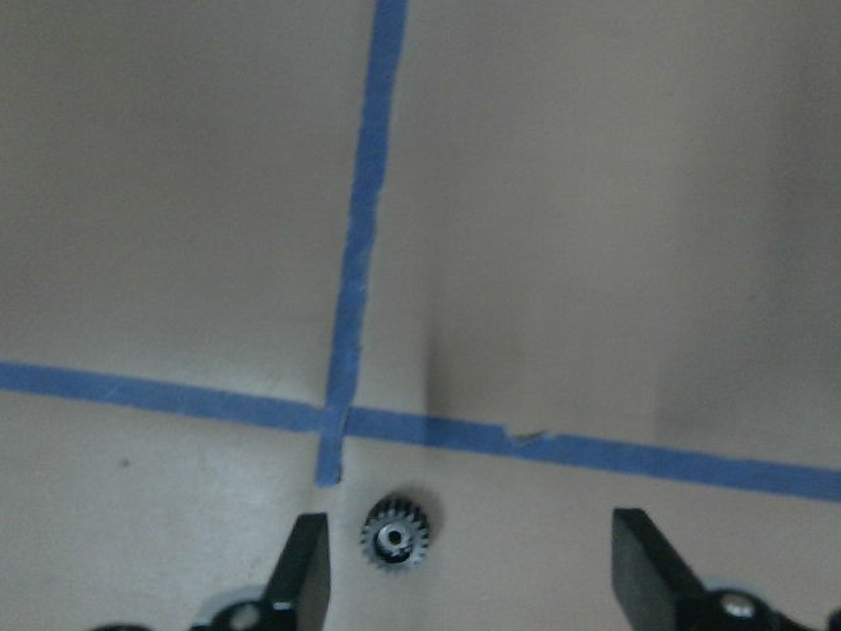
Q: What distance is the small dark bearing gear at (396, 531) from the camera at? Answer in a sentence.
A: The small dark bearing gear at (396, 531) is at a depth of 0.201 m.
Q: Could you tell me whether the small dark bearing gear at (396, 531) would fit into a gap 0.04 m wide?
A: Yes
